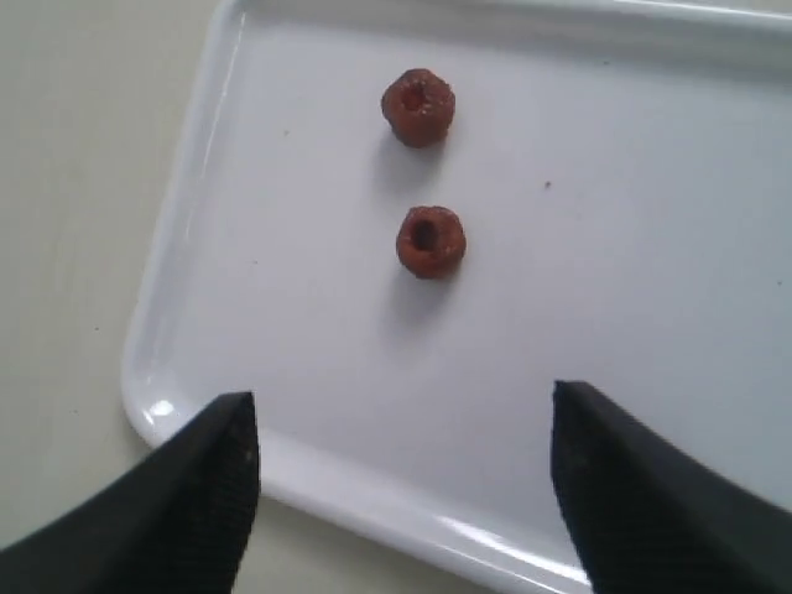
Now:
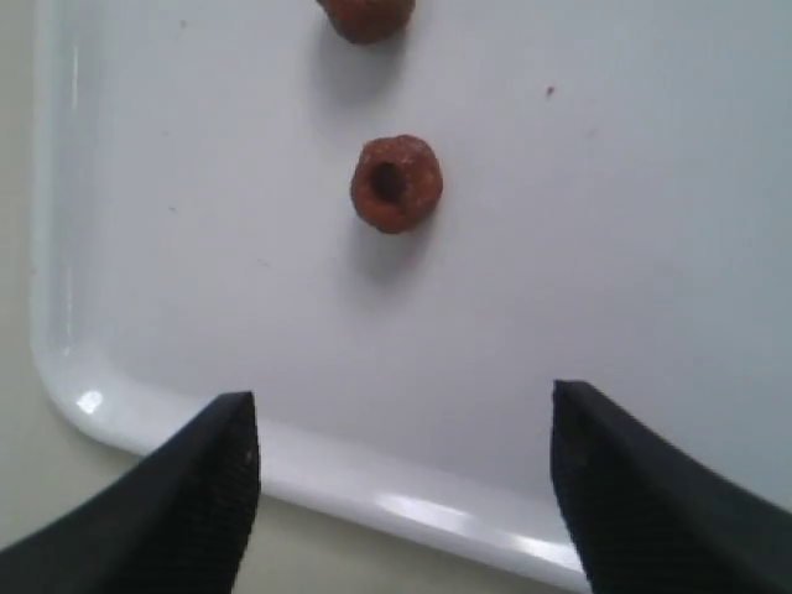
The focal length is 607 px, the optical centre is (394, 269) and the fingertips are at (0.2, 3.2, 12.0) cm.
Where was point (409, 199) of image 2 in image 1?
[440, 246]
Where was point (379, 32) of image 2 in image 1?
[426, 139]
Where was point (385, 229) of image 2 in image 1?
[420, 273]
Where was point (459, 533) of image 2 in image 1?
[468, 556]
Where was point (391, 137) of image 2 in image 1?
[430, 206]
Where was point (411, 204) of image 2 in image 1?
[441, 250]
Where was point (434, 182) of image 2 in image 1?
[460, 238]
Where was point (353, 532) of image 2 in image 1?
[368, 556]
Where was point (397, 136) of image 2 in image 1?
[434, 206]
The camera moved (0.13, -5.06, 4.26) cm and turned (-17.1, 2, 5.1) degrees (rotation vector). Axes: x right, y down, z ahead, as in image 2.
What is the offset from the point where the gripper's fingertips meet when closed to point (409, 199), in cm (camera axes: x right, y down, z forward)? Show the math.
Match in image 1: (440, 246)
Lens distortion: small
Corrected for the turn = (440, 246) rotated by (17.1, -2, -5.1) degrees = (410, 54)
Shift in y = 54 − 199 = -145 px
Pixels from centre = 54 − 269 = -215 px
Depth = (focal length × move down − pixels from centre × move ahead) / shift = (607 × (-5.06) − (-215) × 4.26) / (-145) = (-3071.42 − (-915.9)) / (-145) = -2155.52 / (-145) = 14.9 cm
Right of the camera = (x − centre x) × depth / focal length = (409 − 394) × 14.9 / 607 = 0.4 cm
Down from the camera = (y − centre y) × depth / focal length = (199 − 269) × 14.9 / 607 = -1.7 cm
Offset = (right, down, depth) − fingertips = (0.4, -1.7, 14.9) − (0.2, 3.2, 12.0) = (0.2, -4.9, 2.9) cm
Would the fingertips close on that exact spot? no
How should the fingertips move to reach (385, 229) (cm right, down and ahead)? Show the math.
Match in image 1: (420, 273)
Lens distortion: small
Corrected for the turn = (420, 273) rotated by (17.1, -2, -5.1) degrees = (391, 85)
Shift in y = 85 − 229 = -144 px
Pixels from centre = 85 − 269 = -184 px
Depth = (focal length × move down − pixels from centre × move ahead) / shift = (607 × (-5.06) − (-184) × 4.26) / (-144) = (-3071.42 − (-783.84)) / (-144) = -2287.58 / (-144) = 15.9 cm
Right of the camera = (x − centre x) × depth / focal length = (385 − 394) × 15.9 / 607 = -0.2 cm
Down from the camera = (y − centre y) × depth / focal length = (229 − 269) × 15.9 / 607 = -1.0 cm
Offset = (right, down, depth) − fingertips = (-0.2, -1.0, 15.9) − (0.2, 3.2, 12.0) = (-0.4, -4.2, 3.9) cm
Would the fingertips close on that exact spot? no
